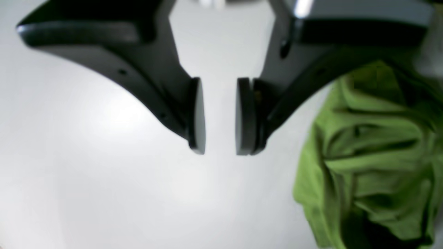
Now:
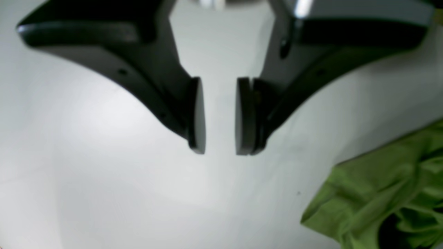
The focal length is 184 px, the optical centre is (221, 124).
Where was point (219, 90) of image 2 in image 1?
[219, 91]
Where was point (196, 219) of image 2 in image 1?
[198, 221]
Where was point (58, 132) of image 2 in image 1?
[61, 134]
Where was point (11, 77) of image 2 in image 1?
[14, 80]
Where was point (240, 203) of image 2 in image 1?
[242, 205]
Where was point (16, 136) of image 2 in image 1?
[19, 138]
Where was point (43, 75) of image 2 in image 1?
[46, 78]
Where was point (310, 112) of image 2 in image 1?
[313, 112]
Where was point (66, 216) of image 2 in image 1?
[70, 218]
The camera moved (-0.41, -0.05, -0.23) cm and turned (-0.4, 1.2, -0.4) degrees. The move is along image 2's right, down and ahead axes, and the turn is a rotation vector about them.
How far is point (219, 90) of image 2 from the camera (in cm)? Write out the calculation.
Same point in image 1: (219, 91)
Lens distortion: small
With the camera's turn undone = (219, 91) rotated by (0.4, -1.2, 0.4) degrees = (215, 90)
Parallax in x = 215 - 219 = -4 px, too small to triangulate
Depth ≈ 25.1 cm
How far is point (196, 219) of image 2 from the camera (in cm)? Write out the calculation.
Same point in image 1: (198, 221)
Lens distortion: small
With the camera's turn undone = (198, 221) rotated by (0.4, -1.2, 0.4) degrees = (193, 219)
Parallax in x = 193 - 196 = -3 px, too small to triangulate
Depth ≈ 32.2 cm
